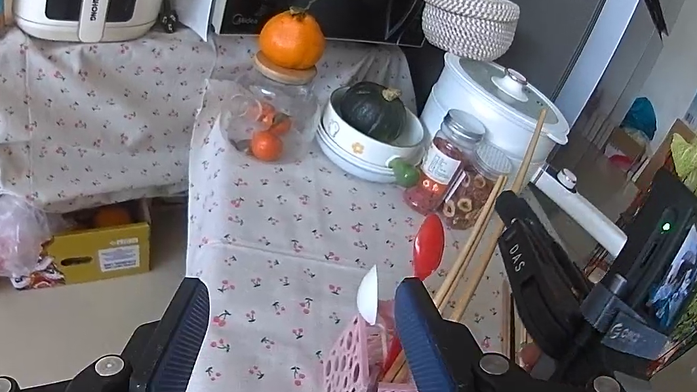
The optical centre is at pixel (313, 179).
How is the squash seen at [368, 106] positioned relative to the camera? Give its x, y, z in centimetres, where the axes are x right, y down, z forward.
(9.0, -10.8, 55.4)
